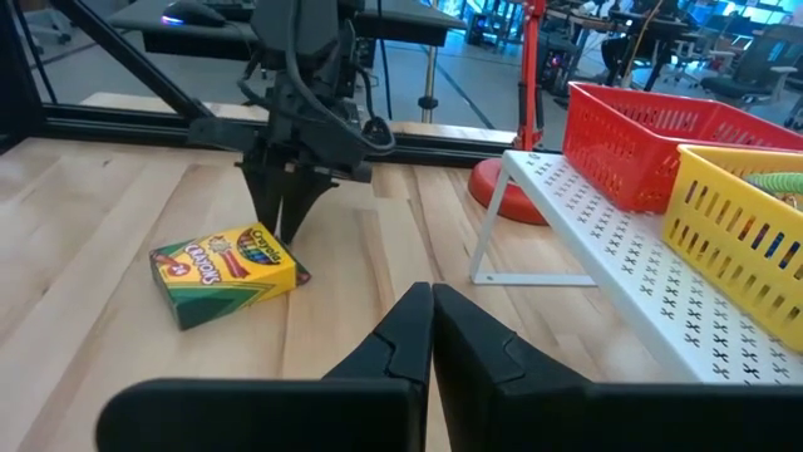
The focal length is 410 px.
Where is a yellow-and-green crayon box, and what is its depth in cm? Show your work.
Position in the image: (223, 270)
Opposite edges: (163, 292), (283, 247)
Apparent span = √((283 - 163)² + (292 - 247)²) = 128 px
Physical span ≈ 9.8 cm
Distance = focal length × physical span / apparent span = 410 × 9.8 / 128 = 31.4 cm
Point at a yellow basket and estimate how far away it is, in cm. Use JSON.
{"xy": [732, 227], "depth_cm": 20.0}
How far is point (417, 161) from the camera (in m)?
0.615
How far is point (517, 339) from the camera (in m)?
0.072
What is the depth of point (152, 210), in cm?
42.2
